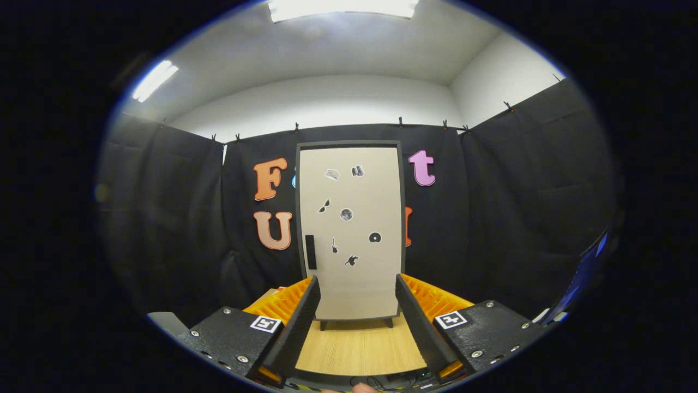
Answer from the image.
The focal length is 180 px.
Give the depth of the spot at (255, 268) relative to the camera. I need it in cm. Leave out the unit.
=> 107.5
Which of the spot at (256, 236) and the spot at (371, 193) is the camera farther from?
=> spot at (256, 236)
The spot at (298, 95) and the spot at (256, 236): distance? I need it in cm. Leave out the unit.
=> 153.4
